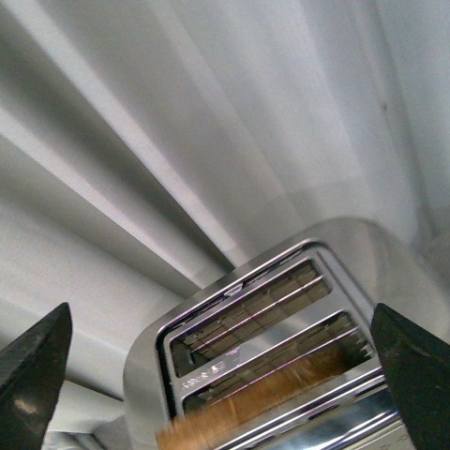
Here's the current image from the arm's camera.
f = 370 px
In this photo, which edge of the bread at pixel (x=277, y=394) faces toward the toaster at pixel (x=164, y=375): left or right?
left
If someone meant to list the toaster at pixel (x=164, y=375) and the bread at pixel (x=277, y=394) from right to left but mistakenly went left to right, which would they name first, the toaster at pixel (x=164, y=375) or the bread at pixel (x=277, y=394)?
the toaster
